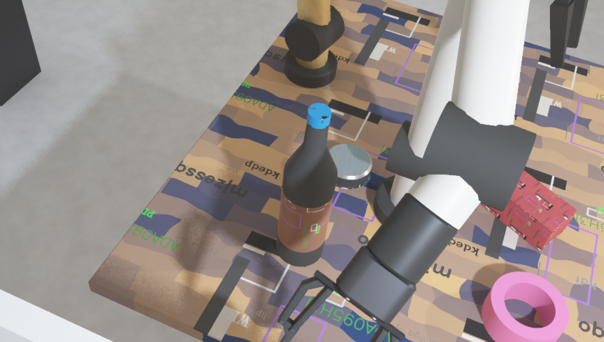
Where along the depth axis is the box at x=535, y=212, counting from the camera?
Answer: approximately 105.9 centimeters
Please tell me the depth of the can at x=351, y=165 as seen from the camera.
Answer: approximately 112.5 centimeters
Find the depth of the bottle at x=307, y=193.
Answer: approximately 88.3 centimeters
